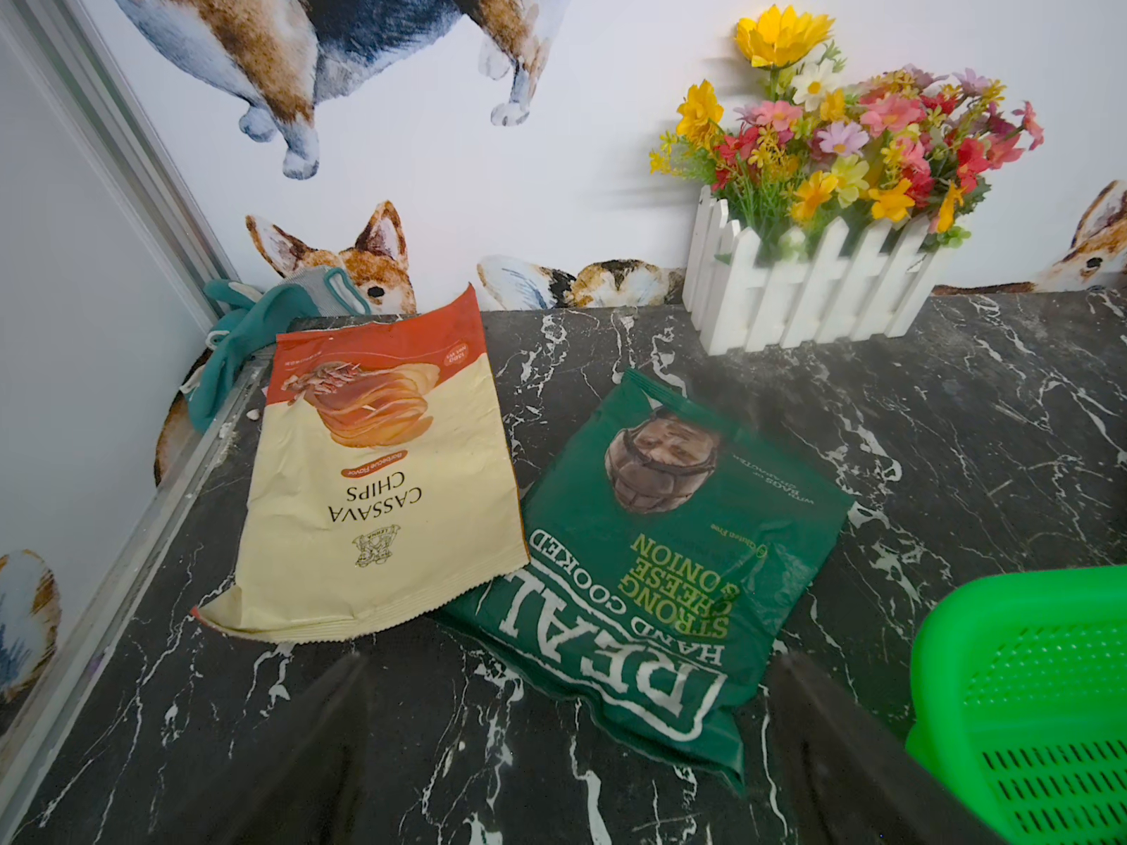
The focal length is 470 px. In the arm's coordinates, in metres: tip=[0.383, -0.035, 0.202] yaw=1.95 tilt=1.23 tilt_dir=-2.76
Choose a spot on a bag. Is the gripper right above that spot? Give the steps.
Bag: pixel (683, 529)
Spot straight below the gripper: (575, 810)
Gap right in the image ≈ 0.068 m
Gap up in the image ≈ 0.127 m
Image right, in the arm's axes = (cos(yaw), sin(yaw)) = (cos(1.95), sin(1.95)) = (-0.370, 0.929)
Image up, in the arm's axes = (-sin(yaw), cos(yaw)) = (-0.929, -0.370)
Move = gap right × image right + gap up × image up = 0.068 × (-0.370, 0.929) + 0.127 × (-0.929, -0.370) = (-0.143, 0.016) m
Target = tip + move = (0.383, -0.035) + (-0.143, 0.016) = (0.240, -0.019) m
Distance to move = √((-0.143)² + 0.016²) = 0.144 m
Lined up (within 0.02 m)? 0.144 ≥ 0.02, so no
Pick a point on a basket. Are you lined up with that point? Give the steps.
Basket: pixel (1092, 679)
Spot straight below the gripper: (575, 810)
Gap right in the image ≈ 0.254 m
Gap up in the image ≈ 0.043 m
Image right, in the arm's axes = (cos(yaw), sin(yaw)) = (cos(1.95), sin(1.95)) = (-0.370, 0.929)
Image up, in the arm's axes = (-sin(yaw), cos(yaw)) = (-0.929, -0.370)
Move = gap right × image right + gap up × image up = 0.254 × (-0.370, 0.929) + 0.043 × (-0.929, -0.370) = (-0.134, 0.220) m
Target = tip + move = (0.383, -0.035) + (-0.134, 0.220) = (0.249, 0.185) m
Distance to move = √((-0.134)² + 0.220²) = 0.258 m
Lined up (within 0.02 m)? 0.258 ≥ 0.02, so no
